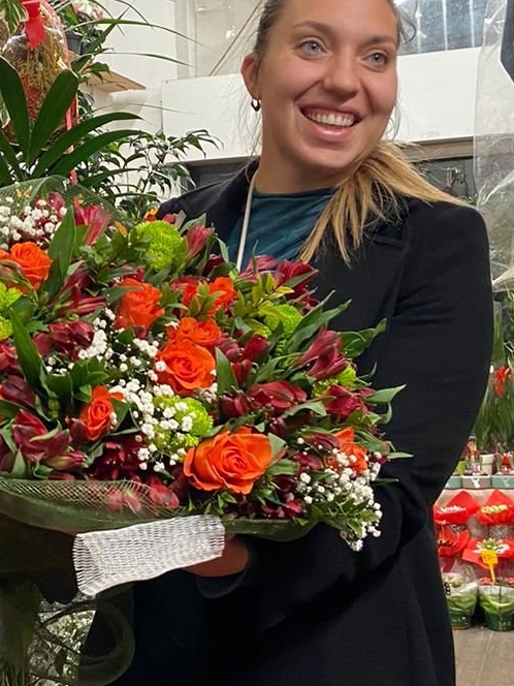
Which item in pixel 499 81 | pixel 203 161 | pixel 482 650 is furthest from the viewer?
pixel 203 161

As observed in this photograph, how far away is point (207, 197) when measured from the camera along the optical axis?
1.57 meters

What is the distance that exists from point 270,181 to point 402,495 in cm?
47

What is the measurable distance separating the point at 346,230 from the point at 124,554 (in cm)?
54

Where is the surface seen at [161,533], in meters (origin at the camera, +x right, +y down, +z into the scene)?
(-0.08, 0.16, 1.02)

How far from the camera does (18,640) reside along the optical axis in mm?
1257

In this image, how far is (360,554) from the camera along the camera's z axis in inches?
48.8

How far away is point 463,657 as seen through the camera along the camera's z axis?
16.0 feet

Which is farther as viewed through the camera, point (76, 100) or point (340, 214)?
point (76, 100)

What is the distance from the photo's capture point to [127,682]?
4.52 ft

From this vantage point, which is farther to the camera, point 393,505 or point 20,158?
point 20,158

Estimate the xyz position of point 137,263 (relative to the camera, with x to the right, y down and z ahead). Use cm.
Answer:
(-12, -8, 116)

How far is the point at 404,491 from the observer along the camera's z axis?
49.3 inches

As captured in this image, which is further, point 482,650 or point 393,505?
point 482,650

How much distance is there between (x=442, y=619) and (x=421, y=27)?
21.0ft

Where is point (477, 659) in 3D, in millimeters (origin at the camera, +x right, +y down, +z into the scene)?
(874, 1260, 4863)

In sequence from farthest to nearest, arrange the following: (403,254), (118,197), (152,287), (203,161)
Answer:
(203,161)
(118,197)
(403,254)
(152,287)

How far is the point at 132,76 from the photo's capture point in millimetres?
7302

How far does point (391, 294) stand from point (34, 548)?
1.57 ft

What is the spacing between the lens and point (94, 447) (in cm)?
104

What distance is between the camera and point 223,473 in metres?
1.04

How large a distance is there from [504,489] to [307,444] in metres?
4.86

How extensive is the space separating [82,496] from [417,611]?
46cm
